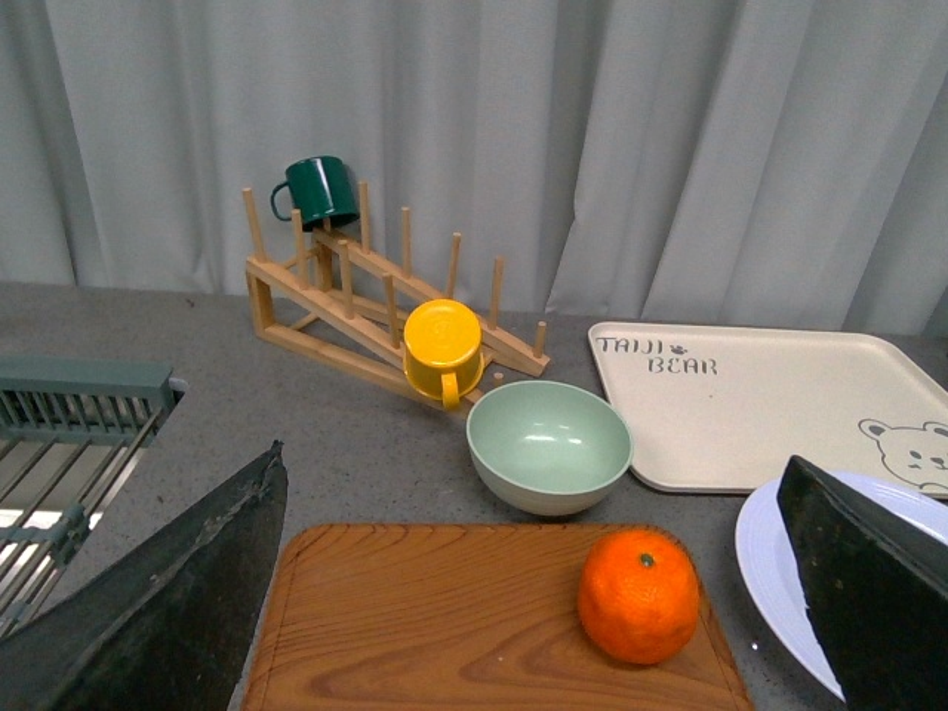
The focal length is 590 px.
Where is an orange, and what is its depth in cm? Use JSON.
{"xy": [640, 588], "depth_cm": 34.3}
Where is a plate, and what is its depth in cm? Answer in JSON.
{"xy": [759, 510], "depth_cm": 46.5}
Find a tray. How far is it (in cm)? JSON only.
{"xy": [719, 403], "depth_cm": 63.1}
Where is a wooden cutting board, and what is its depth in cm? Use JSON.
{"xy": [390, 615], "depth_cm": 39.0}
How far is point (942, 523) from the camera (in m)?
0.464
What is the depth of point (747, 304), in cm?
76.1
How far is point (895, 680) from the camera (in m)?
0.075
